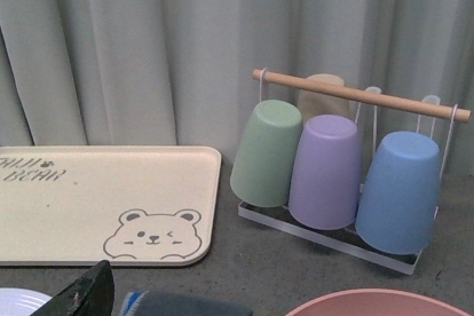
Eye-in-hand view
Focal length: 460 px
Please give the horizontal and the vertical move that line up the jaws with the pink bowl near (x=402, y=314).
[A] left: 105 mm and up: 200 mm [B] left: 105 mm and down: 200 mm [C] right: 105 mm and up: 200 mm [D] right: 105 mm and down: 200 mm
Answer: [D]
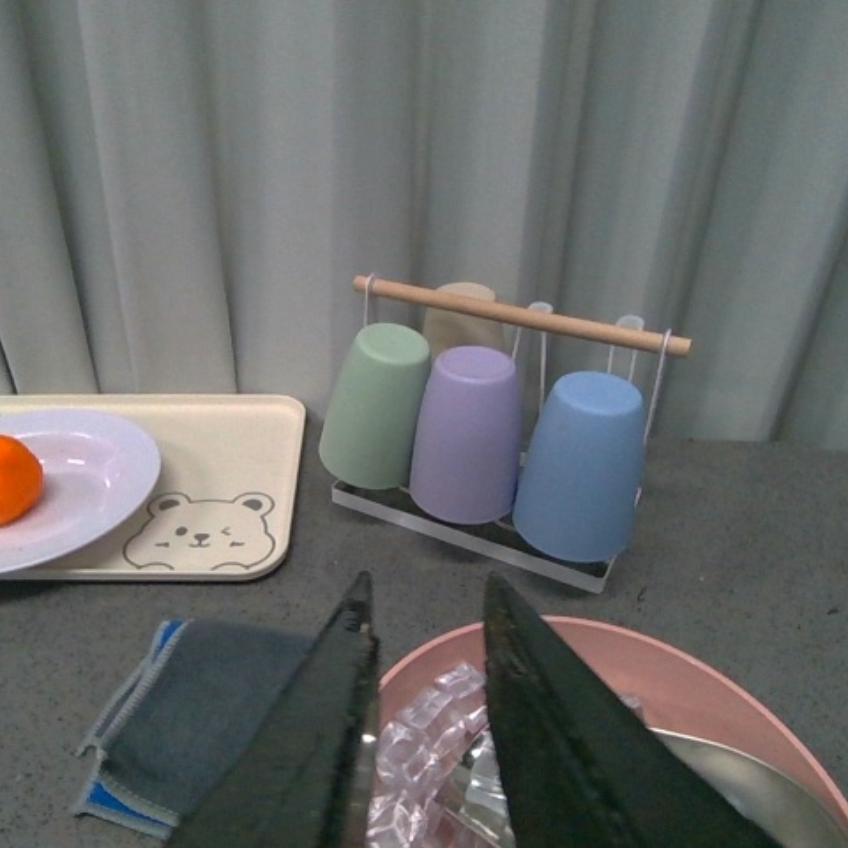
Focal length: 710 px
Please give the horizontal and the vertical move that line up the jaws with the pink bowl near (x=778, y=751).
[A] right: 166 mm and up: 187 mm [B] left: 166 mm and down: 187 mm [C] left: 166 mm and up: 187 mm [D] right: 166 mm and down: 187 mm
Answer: [D]
